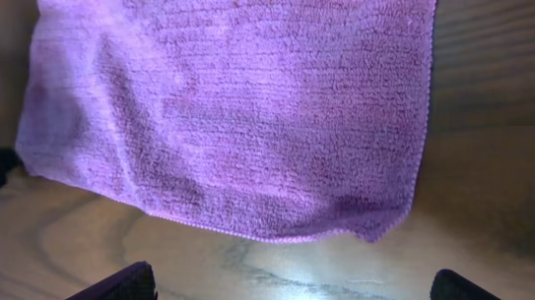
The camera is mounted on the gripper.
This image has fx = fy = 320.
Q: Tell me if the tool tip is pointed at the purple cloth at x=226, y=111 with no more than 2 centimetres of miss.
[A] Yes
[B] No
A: B
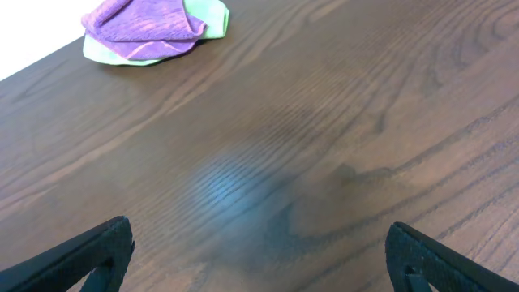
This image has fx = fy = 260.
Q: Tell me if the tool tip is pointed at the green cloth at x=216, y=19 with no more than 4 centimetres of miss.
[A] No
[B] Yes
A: A
